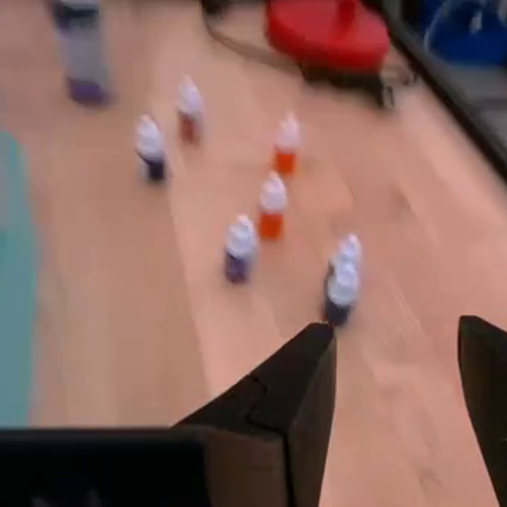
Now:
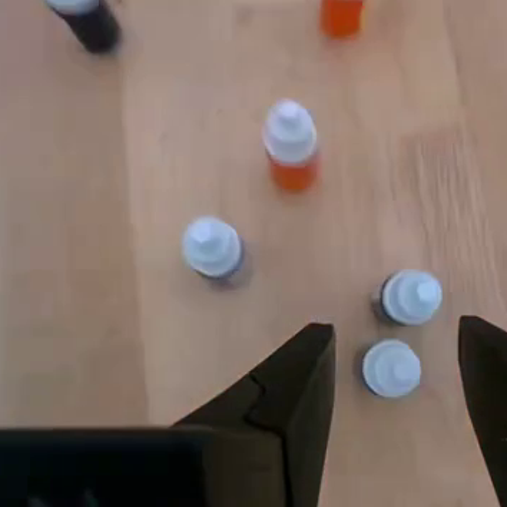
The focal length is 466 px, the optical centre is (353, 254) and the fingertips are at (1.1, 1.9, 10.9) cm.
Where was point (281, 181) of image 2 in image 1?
[265, 232]
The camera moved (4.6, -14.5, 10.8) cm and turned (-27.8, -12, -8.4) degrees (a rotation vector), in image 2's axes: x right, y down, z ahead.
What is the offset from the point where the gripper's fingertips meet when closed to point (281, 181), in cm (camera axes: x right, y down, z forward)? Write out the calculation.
Match in image 1: (265, 232)
Lens distortion: small
With the camera's turn undone = (265, 232) rotated by (27.8, 12, 8.4) degrees = (382, -25)
Disparity in y = -25 - 181 = -206 px
Pixels from centre = -25 - 254 = -279 px
Depth = (focal length × move down - pixels from centre × move ahead) / disparity = (466 × (-14.5) - (-279) × 10.8) / (-206) = (-6757 - (-3013.2)) / (-206) = -3743.8 / (-206) = 18.2 cm
Right of the camera = (x - centre x) × depth / focal length = (281 - 353) × 18.2 / 466 = -2.8 cm
Down from the camera = (y - centre y) × depth / focal length = (181 - 254) × 18.2 / 466 = -2.9 cm
From the fingertips = (right, down, depth) - fingertips = (-2.8, -2.9, 18.2) - (1.1, 1.9, 10.9) = (-3.9, -4.8, 7.3) cm
Is that point where the fingertips would close? no
